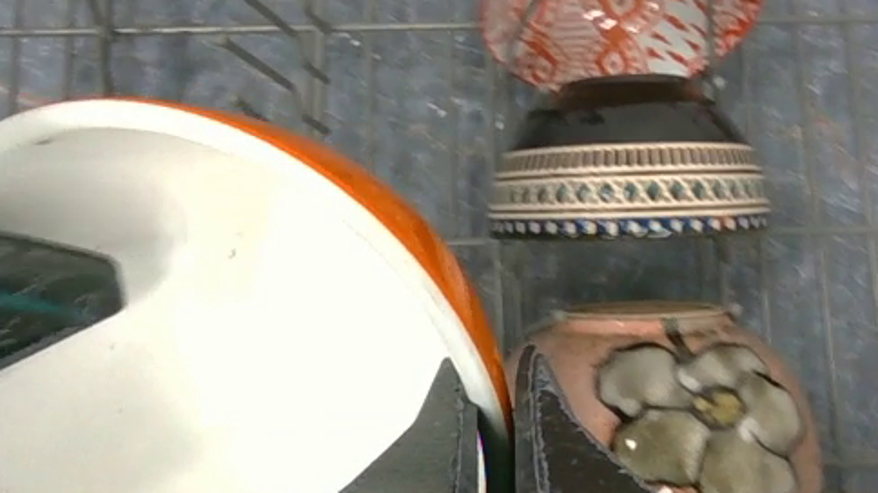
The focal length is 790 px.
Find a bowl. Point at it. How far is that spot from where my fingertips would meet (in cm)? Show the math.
Where the fingertips would meet: pixel (501, 372), depth ≈ 15.0 cm
Bowl: pixel (628, 164), depth ≈ 26.8 cm
Ahead = object depth − fingertip depth = 26.8 − 15.0 = 11.8 cm
Right of the fingertips ≈ 4.2 cm
Down from the fingertips ≈ -5.8 cm
Straight-line distance = √(ahead² + right² + down²) = √(11.8² + 4.2² + (-5.8)²) = 13.8 cm
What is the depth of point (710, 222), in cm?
26.9
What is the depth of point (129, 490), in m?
0.17
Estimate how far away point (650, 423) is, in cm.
24.3
